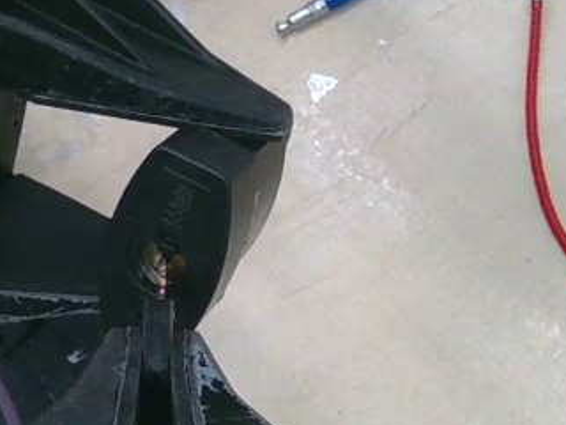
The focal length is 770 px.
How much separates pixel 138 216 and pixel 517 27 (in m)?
0.32

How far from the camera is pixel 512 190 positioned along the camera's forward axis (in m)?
0.42

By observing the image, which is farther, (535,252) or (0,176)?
(535,252)

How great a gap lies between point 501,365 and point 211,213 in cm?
27.5

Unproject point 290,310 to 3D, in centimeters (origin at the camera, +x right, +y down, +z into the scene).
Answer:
(0.3, 5.5, 43.4)

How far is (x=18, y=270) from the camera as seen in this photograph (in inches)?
7.85

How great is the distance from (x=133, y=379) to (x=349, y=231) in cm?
33.2

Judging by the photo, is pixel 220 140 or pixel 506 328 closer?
pixel 220 140

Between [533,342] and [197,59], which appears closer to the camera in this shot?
[197,59]

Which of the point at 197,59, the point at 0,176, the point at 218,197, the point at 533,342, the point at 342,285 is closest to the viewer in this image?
the point at 218,197

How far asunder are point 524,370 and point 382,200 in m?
0.11

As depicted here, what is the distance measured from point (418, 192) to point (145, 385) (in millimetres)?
333

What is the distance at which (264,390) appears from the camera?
430mm

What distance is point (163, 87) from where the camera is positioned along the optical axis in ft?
0.57

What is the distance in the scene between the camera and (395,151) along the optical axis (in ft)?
1.44

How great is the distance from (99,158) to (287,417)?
0.20 meters

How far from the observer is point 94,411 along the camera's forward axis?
0.09 meters

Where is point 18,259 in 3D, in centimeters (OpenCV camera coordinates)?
(-7.3, 1.3, 20.3)

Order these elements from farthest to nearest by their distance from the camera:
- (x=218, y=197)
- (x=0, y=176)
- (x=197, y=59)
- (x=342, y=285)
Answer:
1. (x=342, y=285)
2. (x=0, y=176)
3. (x=197, y=59)
4. (x=218, y=197)

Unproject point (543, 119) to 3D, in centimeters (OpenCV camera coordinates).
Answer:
(13.3, -4.8, 42.2)

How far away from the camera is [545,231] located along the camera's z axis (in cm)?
41.1

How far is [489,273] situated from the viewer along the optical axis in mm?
414

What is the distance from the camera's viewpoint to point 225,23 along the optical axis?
18.87 inches
